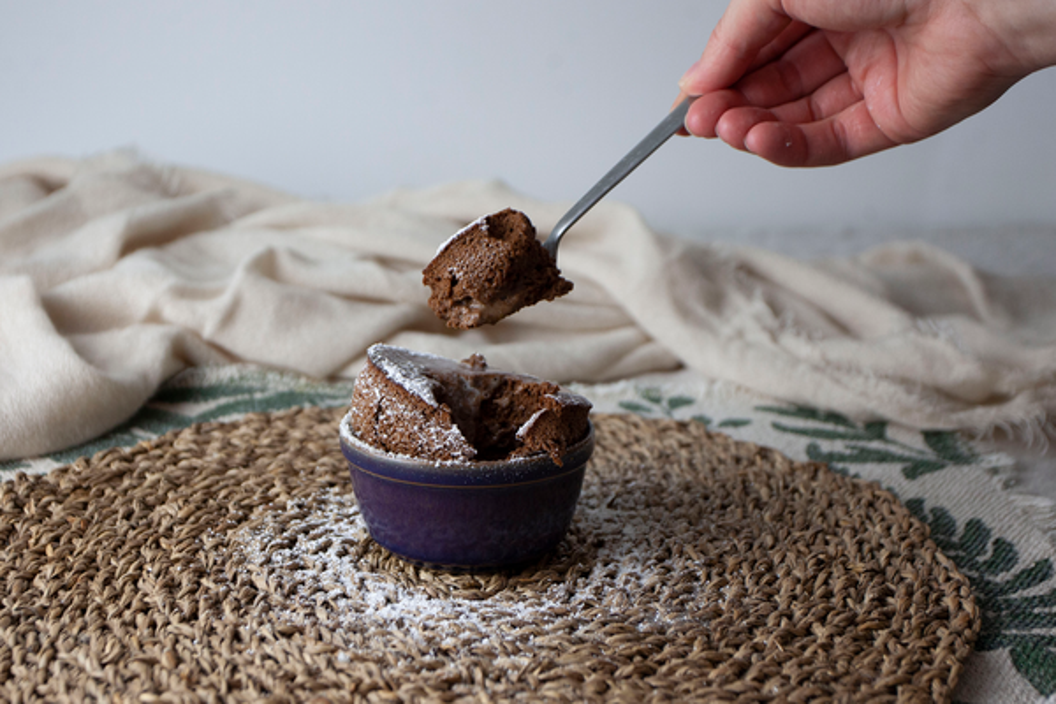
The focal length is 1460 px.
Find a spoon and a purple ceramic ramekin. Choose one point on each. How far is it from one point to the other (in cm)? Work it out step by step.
Spoon: at (618, 173), depth ≈ 54.5 cm
Purple ceramic ramekin: at (467, 504), depth ≈ 50.4 cm
Difference in the image plane ≈ 13.2 cm
Depth difference = 54.5 - 50.4 = 4.1 cm
Total distance = √(difference in the image plane² + depth difference²) = √(13.2² + 4.1²) = 13.8 cm
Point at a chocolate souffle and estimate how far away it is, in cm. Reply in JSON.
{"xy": [460, 409], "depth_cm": 52.7}
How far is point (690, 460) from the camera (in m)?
0.633
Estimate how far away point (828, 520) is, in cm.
56.6
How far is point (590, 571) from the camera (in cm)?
52.5
